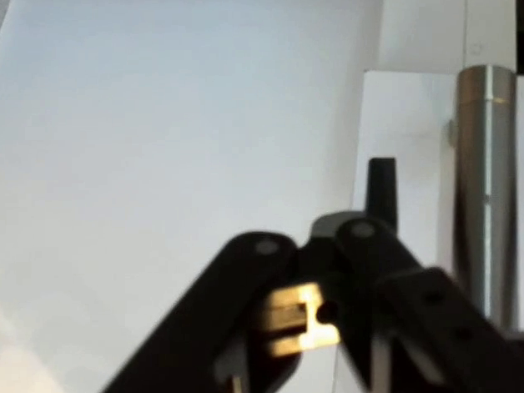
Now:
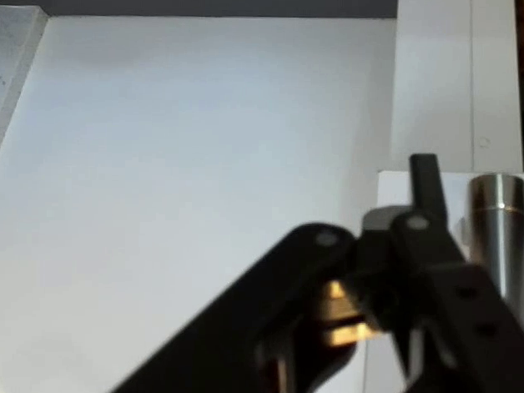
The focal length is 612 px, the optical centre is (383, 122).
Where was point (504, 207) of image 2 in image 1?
[493, 98]
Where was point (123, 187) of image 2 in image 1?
[113, 109]
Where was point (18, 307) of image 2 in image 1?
[9, 225]
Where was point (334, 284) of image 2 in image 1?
on the gripper
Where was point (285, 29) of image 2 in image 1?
out of view
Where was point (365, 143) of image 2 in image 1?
[359, 71]
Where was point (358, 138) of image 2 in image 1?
[351, 66]
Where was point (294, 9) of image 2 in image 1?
out of view
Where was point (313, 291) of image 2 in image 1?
on the gripper
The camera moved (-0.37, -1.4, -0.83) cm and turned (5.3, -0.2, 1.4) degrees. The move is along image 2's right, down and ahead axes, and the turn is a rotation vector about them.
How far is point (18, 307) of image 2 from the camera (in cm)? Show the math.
Match in image 1: (9, 225)
Lens distortion: small
Corrected for the turn = (9, 225) rotated by (-5.3, 0.2, -1.4) degrees = (8, 293)
Parallax in y = 293 - 307 = -14 px
Pixels from centre = 293 - 122 = 171 px
Depth = (focal length * move down - pixels from centre * move ahead) / parallax = (612 * (-1.4) - 171 * (-0.83)) / (-14) = (-856.8 - (-141.93)) / (-14) = -714.87 / (-14) = 51.1 cm
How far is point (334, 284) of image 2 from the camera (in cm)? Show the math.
Match in image 1: it moves with the camera, so can't triangulate
Estimated depth ≈ 11.1 cm
